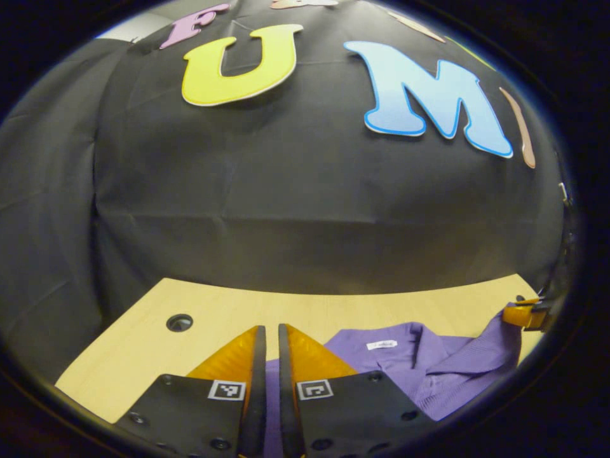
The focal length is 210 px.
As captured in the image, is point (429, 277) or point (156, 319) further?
point (429, 277)

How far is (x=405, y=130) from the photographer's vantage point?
241 millimetres

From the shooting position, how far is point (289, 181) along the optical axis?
321 mm

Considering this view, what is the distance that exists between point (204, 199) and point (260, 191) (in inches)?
5.07

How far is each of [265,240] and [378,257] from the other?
217 mm

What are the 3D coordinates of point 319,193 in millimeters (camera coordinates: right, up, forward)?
(25, 64, 320)

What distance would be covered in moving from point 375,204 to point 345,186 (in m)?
0.057

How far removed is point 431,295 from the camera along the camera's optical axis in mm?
375

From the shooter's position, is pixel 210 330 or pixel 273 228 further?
pixel 273 228

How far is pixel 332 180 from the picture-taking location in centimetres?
30.6

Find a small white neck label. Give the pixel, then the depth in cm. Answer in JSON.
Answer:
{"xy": [381, 345], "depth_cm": 25.6}

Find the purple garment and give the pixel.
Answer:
(438, 369)

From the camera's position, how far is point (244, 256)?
0.417 meters

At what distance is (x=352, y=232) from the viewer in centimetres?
34.2

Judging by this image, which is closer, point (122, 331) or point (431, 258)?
point (122, 331)

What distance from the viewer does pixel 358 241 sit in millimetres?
347

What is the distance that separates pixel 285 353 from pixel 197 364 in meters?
0.225

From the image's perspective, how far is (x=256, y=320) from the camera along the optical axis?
29.8cm

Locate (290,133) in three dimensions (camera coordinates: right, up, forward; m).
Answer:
(-0.018, 0.166, 0.281)
